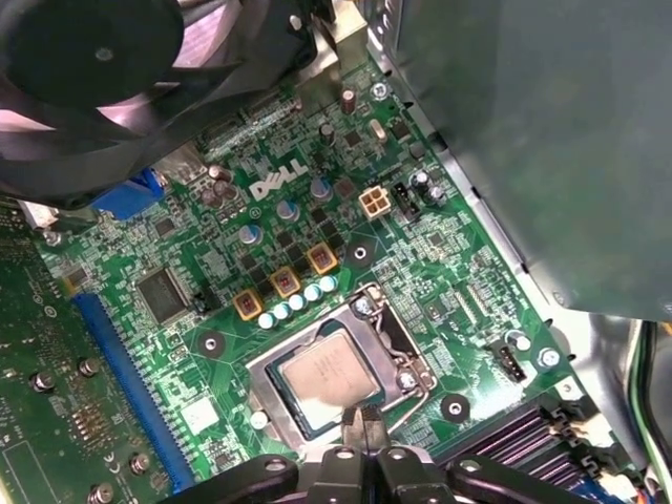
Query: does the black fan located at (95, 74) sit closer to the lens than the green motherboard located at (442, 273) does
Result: Yes.
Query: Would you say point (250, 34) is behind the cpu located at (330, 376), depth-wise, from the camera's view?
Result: No.
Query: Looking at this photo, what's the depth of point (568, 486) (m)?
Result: The depth is 0.154m.
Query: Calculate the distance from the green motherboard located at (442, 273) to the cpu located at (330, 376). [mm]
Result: Estimated: 63mm.
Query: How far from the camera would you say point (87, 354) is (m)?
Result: Looks like 0.160m.
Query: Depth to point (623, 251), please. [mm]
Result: Point (623, 251) sits about 110mm away.
